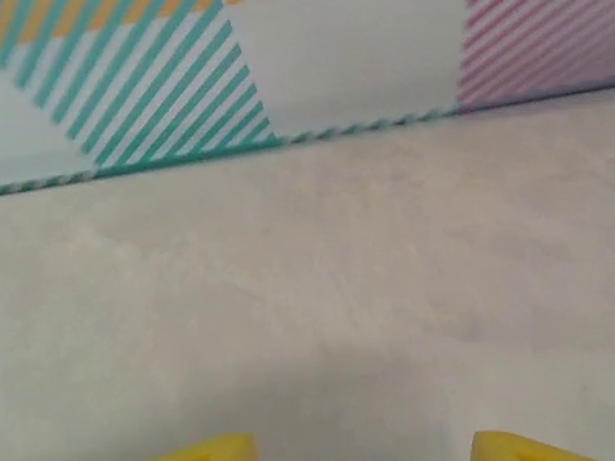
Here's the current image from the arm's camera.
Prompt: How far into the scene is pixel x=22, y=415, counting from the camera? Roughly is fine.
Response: The depth is 25 cm.

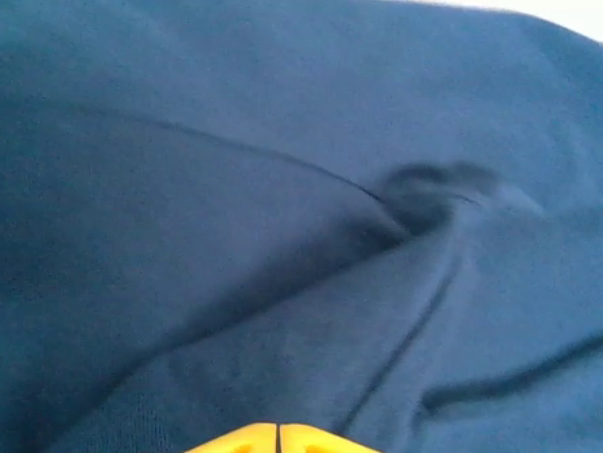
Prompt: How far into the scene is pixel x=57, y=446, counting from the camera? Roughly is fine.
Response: The depth is 12 cm.

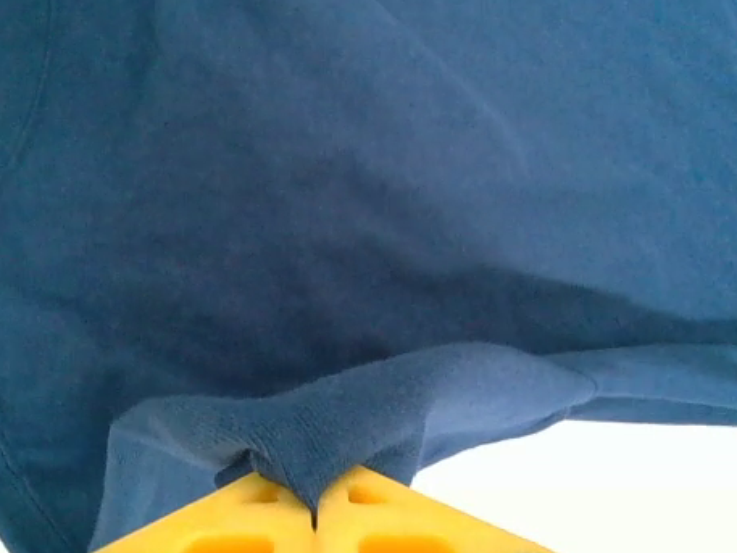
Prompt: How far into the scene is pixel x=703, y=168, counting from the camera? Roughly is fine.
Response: The depth is 38 cm.

